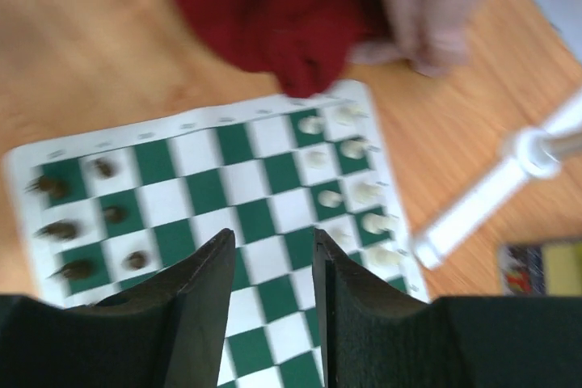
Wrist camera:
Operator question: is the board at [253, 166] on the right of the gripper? Nope
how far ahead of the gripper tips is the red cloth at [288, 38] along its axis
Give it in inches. 8.1 in
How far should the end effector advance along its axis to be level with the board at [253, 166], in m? 0.149 m
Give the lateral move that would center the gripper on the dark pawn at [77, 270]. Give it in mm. Left 166 mm
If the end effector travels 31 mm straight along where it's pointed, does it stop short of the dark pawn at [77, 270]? Yep
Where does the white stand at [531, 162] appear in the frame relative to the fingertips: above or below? Above
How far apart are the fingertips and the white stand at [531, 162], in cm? 35.0 cm
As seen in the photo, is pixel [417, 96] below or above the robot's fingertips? Above
